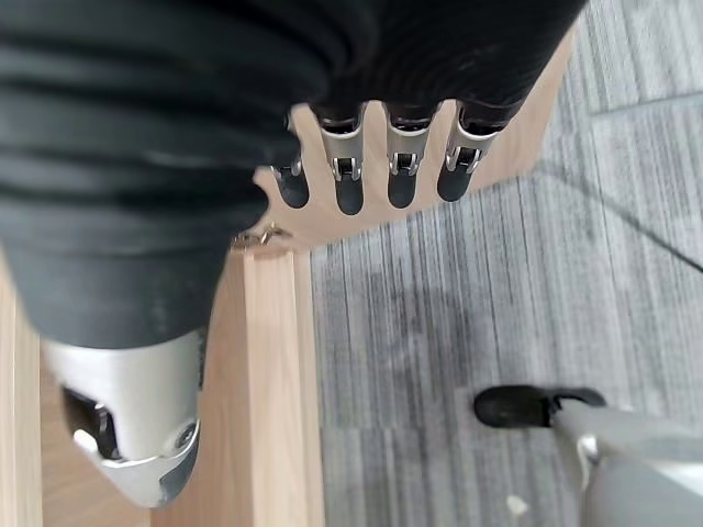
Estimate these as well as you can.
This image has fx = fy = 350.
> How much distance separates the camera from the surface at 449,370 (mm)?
596mm
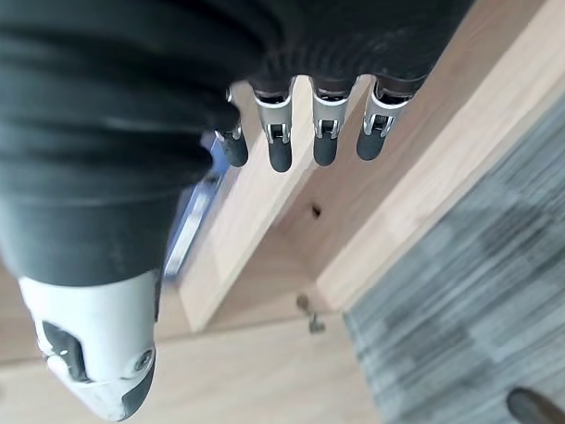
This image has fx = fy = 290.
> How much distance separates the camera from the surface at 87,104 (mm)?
40mm
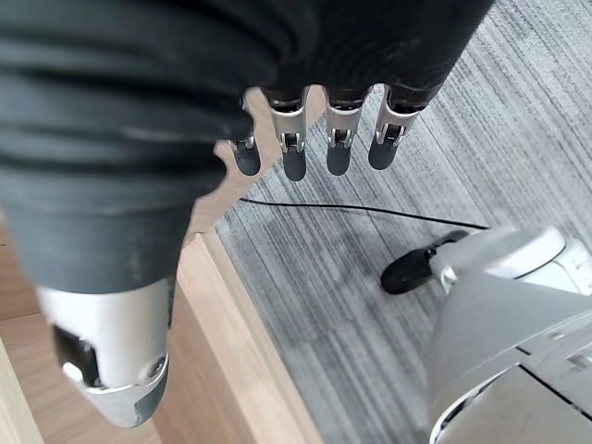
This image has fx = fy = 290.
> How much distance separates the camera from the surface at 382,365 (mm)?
610mm
